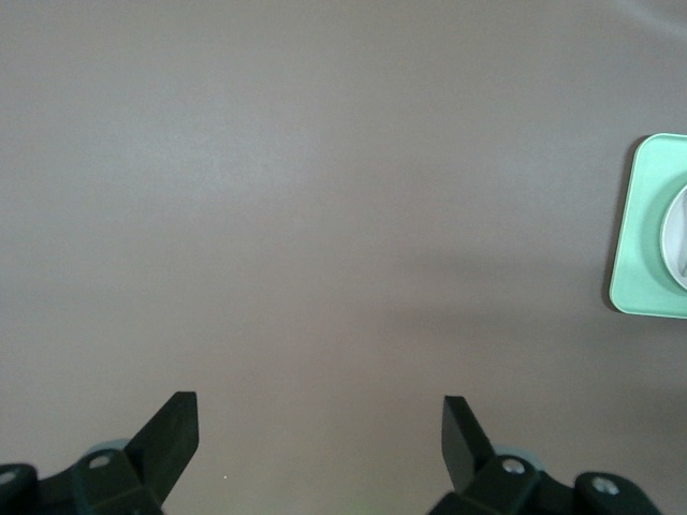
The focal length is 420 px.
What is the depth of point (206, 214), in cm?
61.4
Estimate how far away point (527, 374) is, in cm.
64.4
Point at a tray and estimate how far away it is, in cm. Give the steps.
Pixel: (646, 230)
Endpoints: (648, 138), (648, 314)
Span in pixels = 314 - 138 = 176 px
Actual span ~ 26.1 cm
Distance = focal length * actual span / span in pixels = 420 * 26.1 / 176 = 62.3 cm
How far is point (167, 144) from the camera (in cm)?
60.1
